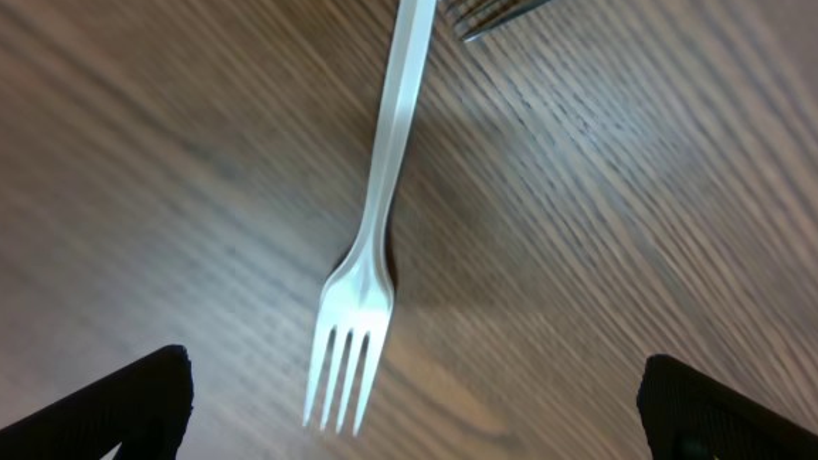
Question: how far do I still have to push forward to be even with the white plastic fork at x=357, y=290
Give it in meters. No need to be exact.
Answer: 0.07 meters ahead.

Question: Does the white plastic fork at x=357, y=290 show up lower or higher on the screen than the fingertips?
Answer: In the photo, the white plastic fork at x=357, y=290 appears higher than the fingertips.

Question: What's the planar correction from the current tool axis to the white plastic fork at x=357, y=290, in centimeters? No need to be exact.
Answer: It's 2 centimeters left and 3 centimeters down.

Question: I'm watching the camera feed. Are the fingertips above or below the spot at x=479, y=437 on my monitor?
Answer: The fingertips appear above the spot at x=479, y=437 in the image.

